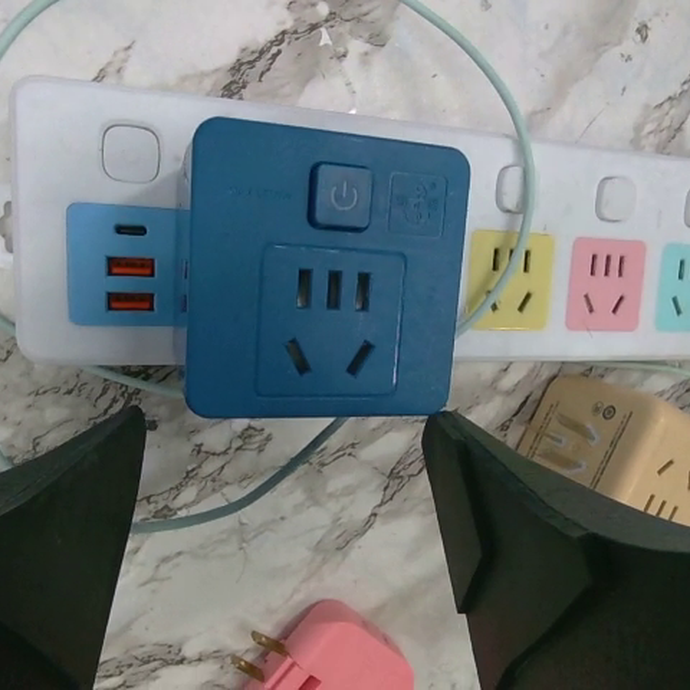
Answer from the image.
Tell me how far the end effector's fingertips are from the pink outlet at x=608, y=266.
139 mm.
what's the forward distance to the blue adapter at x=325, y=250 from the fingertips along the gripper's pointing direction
6 mm.
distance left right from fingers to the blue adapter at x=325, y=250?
Right by 9 mm.
